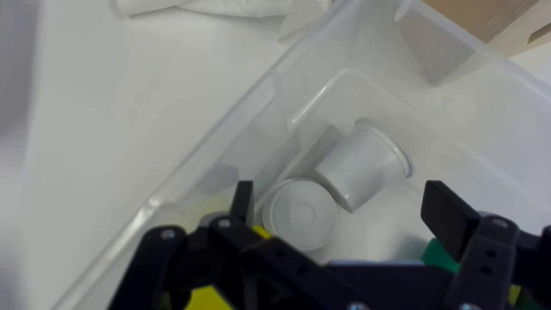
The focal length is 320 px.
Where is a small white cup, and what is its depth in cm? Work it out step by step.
Pixel: (363, 165)
Edge pixels: (337, 144), (382, 188)
Size in pixels = √((382 − 337)² + (188 − 144)²) = 63 px
True size ≈ 3.9 cm
Depth = focal length × true size ÷ size in pixels = 320 × 3.9 ÷ 63 = 19.8 cm
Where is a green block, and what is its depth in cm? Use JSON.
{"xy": [438, 255], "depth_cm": 20.1}
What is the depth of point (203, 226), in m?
0.119
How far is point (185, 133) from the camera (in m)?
0.236
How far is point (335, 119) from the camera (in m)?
0.242
